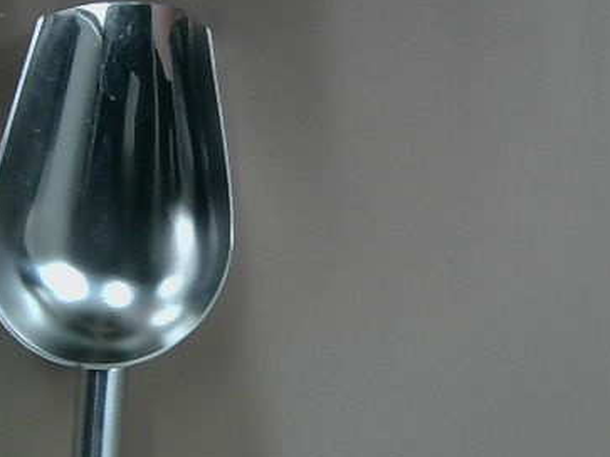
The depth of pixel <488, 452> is 13.5 inches.
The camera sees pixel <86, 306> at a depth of 11.9 inches.
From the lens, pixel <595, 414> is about 13.4 inches away.
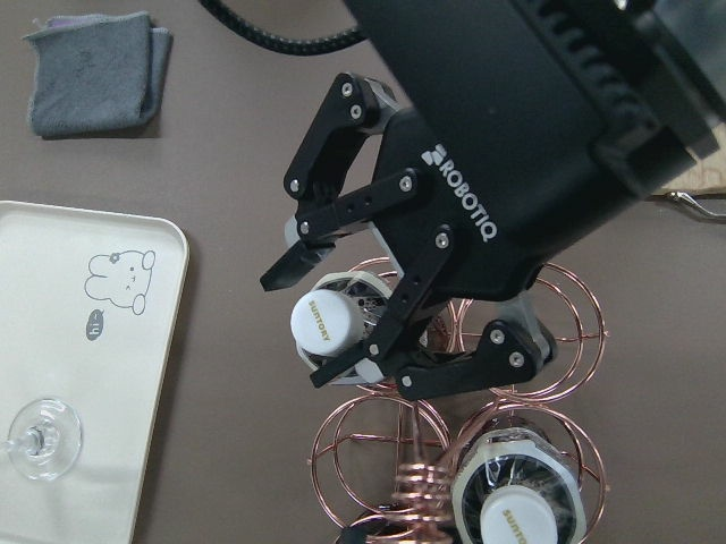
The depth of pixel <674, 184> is 17.2 inches.
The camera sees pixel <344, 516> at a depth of 16.8 inches.
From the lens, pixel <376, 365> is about 8.7 inches away.
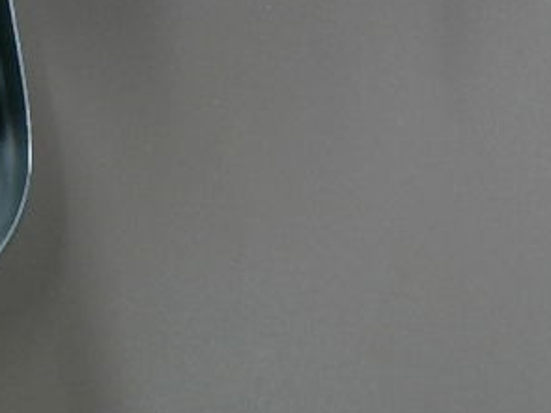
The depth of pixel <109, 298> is 13.1 inches.
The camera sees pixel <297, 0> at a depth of 12.3 inches.
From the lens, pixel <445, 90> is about 12.6 inches away.
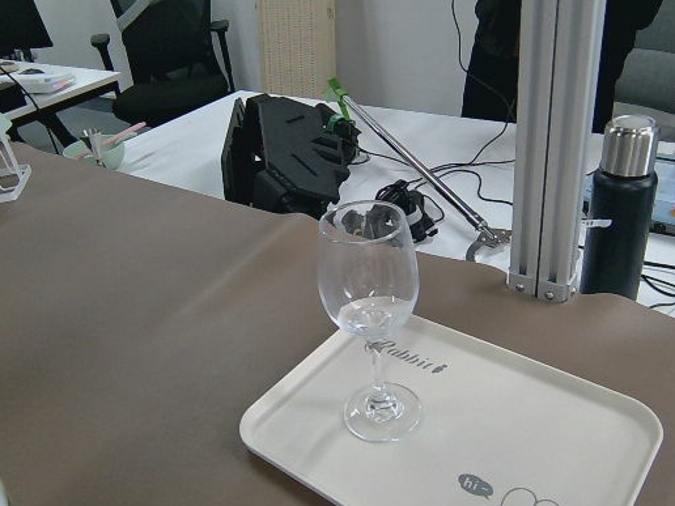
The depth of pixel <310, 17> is 106.2 inches.
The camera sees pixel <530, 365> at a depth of 21.8 inches.
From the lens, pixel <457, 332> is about 23.8 inches away.
